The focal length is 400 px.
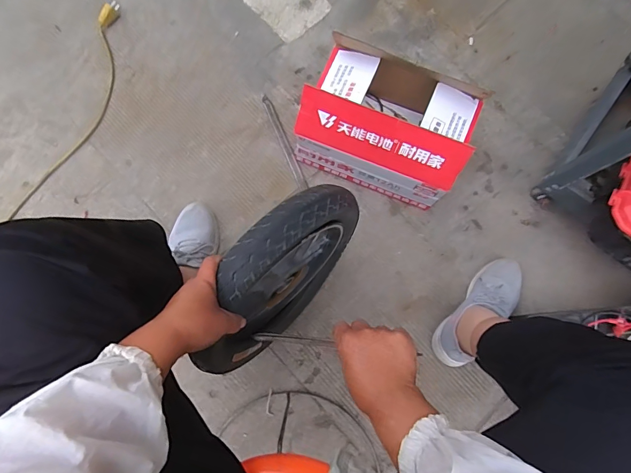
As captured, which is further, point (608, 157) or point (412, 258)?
point (412, 258)

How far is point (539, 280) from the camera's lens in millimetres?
841

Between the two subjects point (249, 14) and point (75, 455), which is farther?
point (249, 14)

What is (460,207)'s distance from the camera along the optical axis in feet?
2.866

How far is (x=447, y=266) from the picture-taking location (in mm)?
845

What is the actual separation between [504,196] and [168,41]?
862 mm

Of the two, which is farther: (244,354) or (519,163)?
(519,163)

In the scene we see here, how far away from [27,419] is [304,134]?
59.8 centimetres

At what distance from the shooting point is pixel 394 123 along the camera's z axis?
68.7 centimetres

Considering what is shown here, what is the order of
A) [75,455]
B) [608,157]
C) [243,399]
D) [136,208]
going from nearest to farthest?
[75,455] → [608,157] → [243,399] → [136,208]

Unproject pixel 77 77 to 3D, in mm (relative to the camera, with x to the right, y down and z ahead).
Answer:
(-553, -368, 919)

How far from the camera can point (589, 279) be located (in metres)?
0.835

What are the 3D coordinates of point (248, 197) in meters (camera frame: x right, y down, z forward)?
(-0.148, -0.087, 0.872)

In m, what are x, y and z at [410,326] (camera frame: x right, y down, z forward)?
(0.195, 0.184, 0.813)

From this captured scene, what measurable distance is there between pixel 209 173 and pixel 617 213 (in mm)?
767

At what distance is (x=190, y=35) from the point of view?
0.951 meters

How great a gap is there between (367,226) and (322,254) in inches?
6.98

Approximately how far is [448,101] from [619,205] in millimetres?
337

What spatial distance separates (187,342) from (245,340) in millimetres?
252

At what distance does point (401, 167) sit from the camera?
28.78 inches

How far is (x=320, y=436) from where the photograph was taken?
0.760m

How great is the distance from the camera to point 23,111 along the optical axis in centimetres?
90.2

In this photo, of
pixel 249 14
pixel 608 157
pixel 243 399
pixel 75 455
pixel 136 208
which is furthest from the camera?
pixel 249 14
